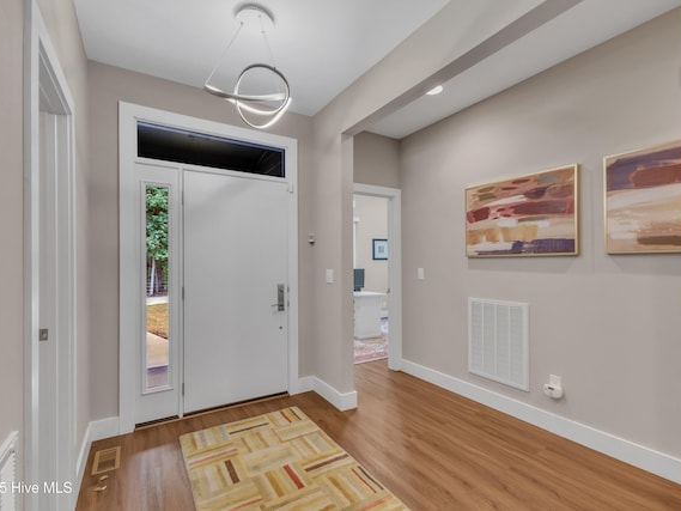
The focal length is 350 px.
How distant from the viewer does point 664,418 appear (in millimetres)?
2063

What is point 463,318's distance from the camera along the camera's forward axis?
132 inches

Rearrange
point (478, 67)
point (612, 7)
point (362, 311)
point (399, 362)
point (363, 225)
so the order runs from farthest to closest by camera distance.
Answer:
1. point (363, 225)
2. point (362, 311)
3. point (399, 362)
4. point (478, 67)
5. point (612, 7)

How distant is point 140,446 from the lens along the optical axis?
8.05 ft

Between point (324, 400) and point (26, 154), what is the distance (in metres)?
2.83

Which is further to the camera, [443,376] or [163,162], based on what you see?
[443,376]

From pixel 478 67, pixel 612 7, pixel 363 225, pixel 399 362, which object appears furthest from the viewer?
pixel 363 225

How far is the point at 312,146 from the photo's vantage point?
3524mm

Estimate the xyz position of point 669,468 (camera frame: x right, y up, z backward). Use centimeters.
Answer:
(192, -124, -202)

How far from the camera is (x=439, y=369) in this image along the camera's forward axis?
360 centimetres

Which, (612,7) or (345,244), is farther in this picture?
(345,244)

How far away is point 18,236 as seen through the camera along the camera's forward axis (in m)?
1.07

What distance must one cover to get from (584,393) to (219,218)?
308 centimetres

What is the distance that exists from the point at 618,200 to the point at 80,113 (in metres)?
3.43

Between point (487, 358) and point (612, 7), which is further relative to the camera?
point (487, 358)

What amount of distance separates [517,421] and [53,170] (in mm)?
3466

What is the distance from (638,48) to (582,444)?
2.61 metres

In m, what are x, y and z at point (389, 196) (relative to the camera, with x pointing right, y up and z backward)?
(0.57, 0.68, -4.08)

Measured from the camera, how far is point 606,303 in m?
2.33

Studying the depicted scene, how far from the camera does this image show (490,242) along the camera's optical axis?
10.1ft

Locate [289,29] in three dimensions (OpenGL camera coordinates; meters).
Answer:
(-0.32, 1.43, -2.23)

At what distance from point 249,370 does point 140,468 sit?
1.09 m

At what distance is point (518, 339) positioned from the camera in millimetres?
2860
